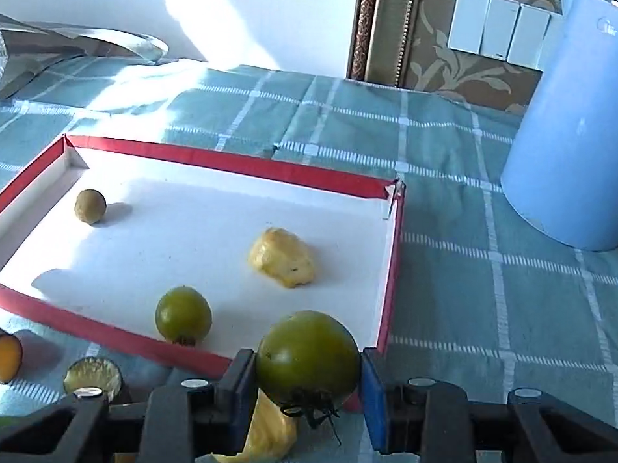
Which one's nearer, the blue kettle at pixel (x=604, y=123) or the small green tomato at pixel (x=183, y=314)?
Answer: The small green tomato
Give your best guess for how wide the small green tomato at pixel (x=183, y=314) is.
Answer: 35 mm
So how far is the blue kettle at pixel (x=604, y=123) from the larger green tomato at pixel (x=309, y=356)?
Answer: 353 mm
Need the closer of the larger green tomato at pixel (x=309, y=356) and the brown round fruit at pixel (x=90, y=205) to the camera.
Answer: The larger green tomato
